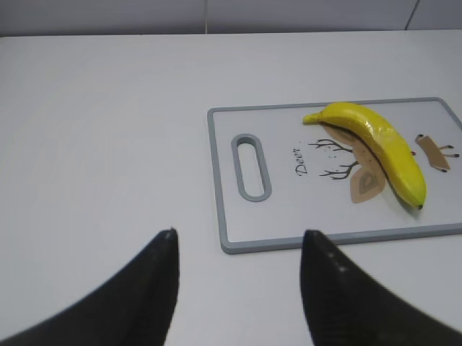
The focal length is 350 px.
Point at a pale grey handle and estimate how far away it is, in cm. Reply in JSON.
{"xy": [247, 138], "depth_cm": 48.6}
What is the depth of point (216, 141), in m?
0.48
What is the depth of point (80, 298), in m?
0.34
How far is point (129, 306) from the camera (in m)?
0.07
